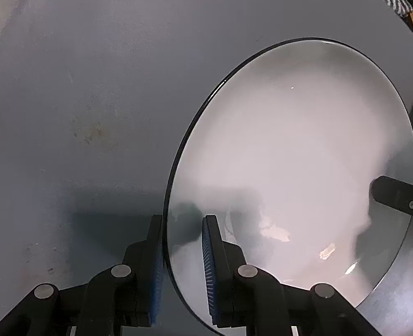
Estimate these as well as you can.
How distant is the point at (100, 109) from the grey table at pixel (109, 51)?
Around 32 mm, point to point.
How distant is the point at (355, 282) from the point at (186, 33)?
Around 194 mm, point to point.
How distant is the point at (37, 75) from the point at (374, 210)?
Around 232 mm, point to point.
